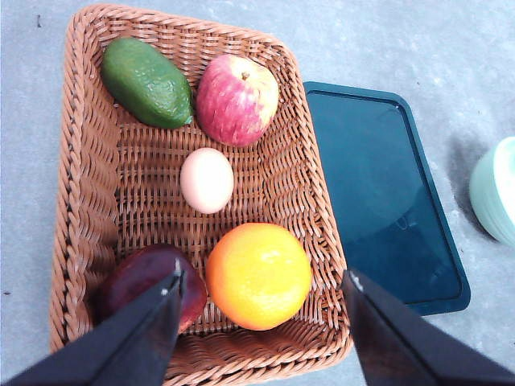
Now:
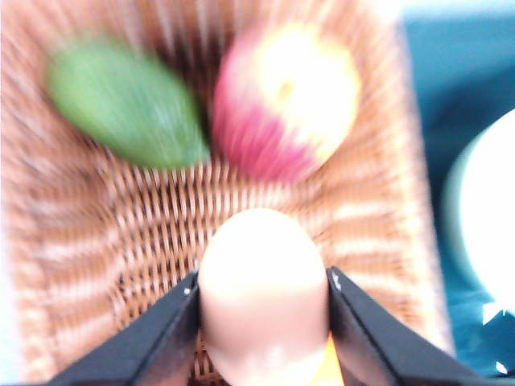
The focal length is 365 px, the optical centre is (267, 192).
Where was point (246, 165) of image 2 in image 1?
[217, 117]
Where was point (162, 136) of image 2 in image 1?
[168, 93]
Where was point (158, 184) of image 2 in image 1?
[150, 140]
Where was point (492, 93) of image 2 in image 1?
[364, 130]
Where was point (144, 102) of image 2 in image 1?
[161, 70]
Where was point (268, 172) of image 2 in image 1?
[230, 122]
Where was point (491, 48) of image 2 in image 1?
[362, 106]
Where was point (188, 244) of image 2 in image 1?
[167, 181]
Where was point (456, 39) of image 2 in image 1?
[341, 98]
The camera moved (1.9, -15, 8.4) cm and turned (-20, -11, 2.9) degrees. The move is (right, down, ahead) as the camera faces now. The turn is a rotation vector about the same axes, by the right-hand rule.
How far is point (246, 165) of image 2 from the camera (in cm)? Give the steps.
In image 1: (217, 117)
Lens distortion: small
Corrected for the turn = (217, 117) rotated by (20, 11, -2.9) degrees = (278, -30)
Shift in y = -30 − 165 = -195 px
Pixels from centre = -30 − 192 = -222 px
Depth = (focal length × move down − pixels from centre × move ahead) ÷ shift = (365 × (-15) − (-222) × 8.4) ÷ (-195) = (-5475 − (-1864.8)) ÷ (-195) = -3610.2 ÷ (-195) = 18.5 cm
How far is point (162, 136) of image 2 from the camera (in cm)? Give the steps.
In image 1: (168, 93)
Lens distortion: small
Corrected for the turn = (168, 93) rotated by (20, 11, -2.9) degrees = (222, -54)
Shift in y = -54 − 136 = -190 px
Pixels from centre = -54 − 192 = -246 px
Depth = (focal length × move down − pixels from centre × move ahead) ÷ shift = (365 × (-15) − (-246) × 8.4) ÷ (-190) = (-5475 − (-2066.4)) ÷ (-190) = -3408.6 ÷ (-190) = 17.9 cm
